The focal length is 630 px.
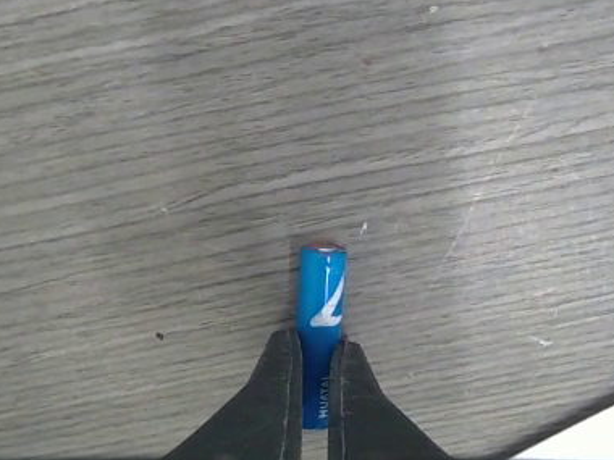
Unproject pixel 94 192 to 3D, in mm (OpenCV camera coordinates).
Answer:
(-47, -8, 143)

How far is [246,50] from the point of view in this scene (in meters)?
0.139

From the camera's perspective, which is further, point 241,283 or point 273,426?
point 241,283

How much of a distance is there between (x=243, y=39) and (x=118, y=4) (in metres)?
0.027

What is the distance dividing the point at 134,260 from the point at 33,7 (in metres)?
0.057

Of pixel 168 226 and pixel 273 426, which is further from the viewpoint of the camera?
pixel 168 226

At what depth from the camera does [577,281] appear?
148mm

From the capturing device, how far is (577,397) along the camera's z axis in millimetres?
153

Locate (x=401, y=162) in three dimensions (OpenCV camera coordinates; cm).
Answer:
(2.1, -1.5, 14.3)

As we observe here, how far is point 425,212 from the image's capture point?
14.5 centimetres

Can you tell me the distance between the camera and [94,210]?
0.472 ft

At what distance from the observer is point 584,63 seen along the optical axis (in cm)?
14.0

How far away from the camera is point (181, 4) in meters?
0.137

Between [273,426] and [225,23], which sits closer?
[273,426]

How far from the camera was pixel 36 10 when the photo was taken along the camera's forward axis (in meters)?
0.137

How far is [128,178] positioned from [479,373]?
0.310 feet

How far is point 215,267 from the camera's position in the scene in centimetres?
14.6

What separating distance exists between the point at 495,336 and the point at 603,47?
70mm

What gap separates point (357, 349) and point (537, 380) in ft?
0.168

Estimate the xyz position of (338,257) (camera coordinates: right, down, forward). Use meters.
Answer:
(0.007, 0.006, 0.140)

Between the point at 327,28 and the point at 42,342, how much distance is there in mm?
97
